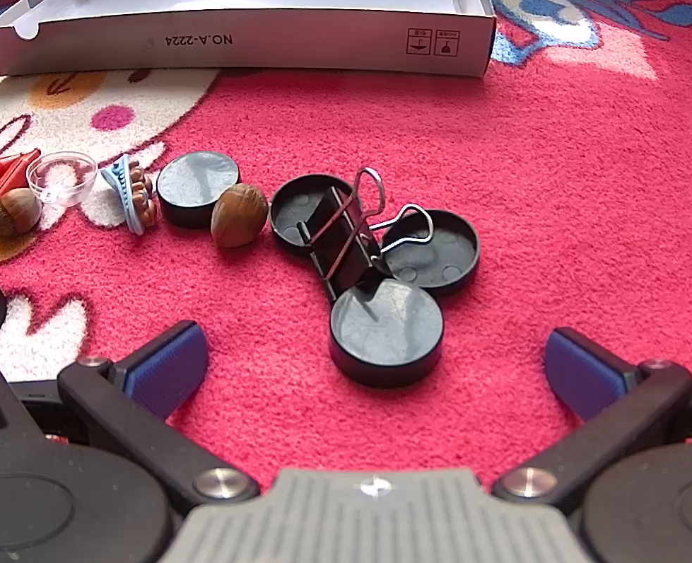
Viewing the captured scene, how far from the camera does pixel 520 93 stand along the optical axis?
243mm

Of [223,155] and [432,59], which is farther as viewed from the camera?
[432,59]

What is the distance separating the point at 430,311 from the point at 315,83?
5.89 inches

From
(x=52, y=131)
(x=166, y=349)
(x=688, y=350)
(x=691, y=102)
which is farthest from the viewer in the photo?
(x=691, y=102)

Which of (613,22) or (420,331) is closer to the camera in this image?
(420,331)

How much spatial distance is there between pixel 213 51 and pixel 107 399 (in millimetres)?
220

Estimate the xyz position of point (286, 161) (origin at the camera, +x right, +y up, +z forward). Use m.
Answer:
(-0.025, 0.049, 0.211)

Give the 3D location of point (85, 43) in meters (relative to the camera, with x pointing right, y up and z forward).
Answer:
(-0.147, 0.125, 0.244)

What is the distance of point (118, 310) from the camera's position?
0.537 ft

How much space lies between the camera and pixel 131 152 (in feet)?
0.70

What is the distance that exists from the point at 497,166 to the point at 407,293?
8.4cm

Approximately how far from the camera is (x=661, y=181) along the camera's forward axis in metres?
0.20

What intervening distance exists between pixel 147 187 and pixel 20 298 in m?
0.07

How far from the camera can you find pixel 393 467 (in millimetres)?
131

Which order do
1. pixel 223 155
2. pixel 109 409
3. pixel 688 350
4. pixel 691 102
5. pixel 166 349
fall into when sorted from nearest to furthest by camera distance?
pixel 109 409 < pixel 166 349 < pixel 688 350 < pixel 223 155 < pixel 691 102

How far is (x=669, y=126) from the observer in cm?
22.2

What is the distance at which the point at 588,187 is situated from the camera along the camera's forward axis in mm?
196

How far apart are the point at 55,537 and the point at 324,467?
0.09 meters

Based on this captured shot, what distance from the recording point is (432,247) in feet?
0.57

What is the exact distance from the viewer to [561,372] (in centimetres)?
12.8

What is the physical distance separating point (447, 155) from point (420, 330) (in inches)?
3.70

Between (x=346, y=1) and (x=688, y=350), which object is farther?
(x=346, y=1)

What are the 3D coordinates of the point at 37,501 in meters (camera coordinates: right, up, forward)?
(-0.037, -0.027, 0.051)
